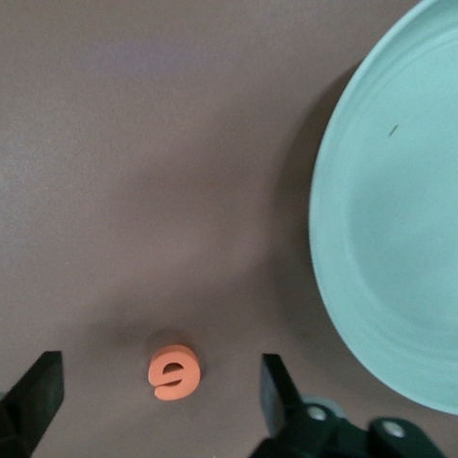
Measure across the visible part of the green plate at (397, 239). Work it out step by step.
Real size ~ 15.7 cm
Opposite edges: (400, 19), (400, 393)
Apparent size = 393 - 19 = 374 px
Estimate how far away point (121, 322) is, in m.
0.181
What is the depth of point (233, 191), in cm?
17.3
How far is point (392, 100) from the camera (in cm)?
16.4
